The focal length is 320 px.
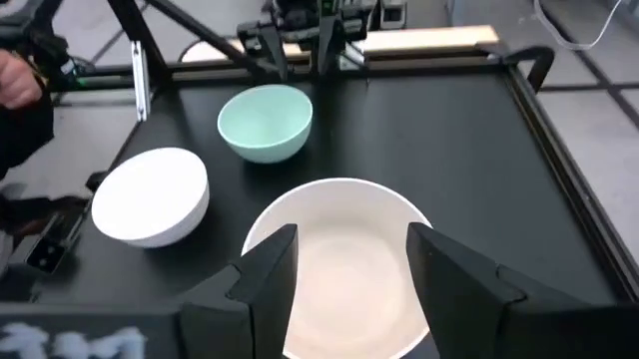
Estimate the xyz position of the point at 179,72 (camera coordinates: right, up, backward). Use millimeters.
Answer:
(-322, 248, -730)

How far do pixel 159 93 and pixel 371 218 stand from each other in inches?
23.54

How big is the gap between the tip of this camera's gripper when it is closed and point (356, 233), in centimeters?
24.5

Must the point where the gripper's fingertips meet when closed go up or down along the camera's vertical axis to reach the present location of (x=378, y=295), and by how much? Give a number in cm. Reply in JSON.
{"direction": "down", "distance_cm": 9.6}

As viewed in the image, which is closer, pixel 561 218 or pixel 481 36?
pixel 561 218

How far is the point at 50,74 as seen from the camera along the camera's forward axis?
0.72 meters

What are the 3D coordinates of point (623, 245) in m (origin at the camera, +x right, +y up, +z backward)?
(0.370, -0.079, -0.392)

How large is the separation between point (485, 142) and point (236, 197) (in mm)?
420

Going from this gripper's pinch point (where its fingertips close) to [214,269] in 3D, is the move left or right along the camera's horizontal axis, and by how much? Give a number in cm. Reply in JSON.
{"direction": "left", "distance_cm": 15.4}

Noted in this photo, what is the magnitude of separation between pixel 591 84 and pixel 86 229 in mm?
2611

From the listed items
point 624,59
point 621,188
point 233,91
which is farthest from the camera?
point 624,59

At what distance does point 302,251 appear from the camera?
13.30 inches

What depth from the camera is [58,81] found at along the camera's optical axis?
0.73 meters

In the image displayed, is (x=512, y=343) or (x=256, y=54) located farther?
(x=256, y=54)

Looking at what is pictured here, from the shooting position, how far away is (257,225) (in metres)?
0.30

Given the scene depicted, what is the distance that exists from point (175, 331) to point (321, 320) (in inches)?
11.96

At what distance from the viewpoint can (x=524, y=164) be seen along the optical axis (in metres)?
0.50

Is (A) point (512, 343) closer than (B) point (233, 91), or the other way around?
(A) point (512, 343)

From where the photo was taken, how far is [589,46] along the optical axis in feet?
7.26

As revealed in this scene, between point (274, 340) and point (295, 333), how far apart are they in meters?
0.25

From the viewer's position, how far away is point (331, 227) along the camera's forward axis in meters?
0.35

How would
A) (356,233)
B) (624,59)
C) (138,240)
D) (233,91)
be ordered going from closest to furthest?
(356,233), (138,240), (233,91), (624,59)

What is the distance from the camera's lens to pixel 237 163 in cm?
55.6

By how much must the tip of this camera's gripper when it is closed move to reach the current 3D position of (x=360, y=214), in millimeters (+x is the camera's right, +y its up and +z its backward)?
(31, -16, -228)

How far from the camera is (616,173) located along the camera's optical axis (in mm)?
1558

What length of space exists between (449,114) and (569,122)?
1.70 metres

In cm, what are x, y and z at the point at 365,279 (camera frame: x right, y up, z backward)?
(4.7, -10.2, -33.5)
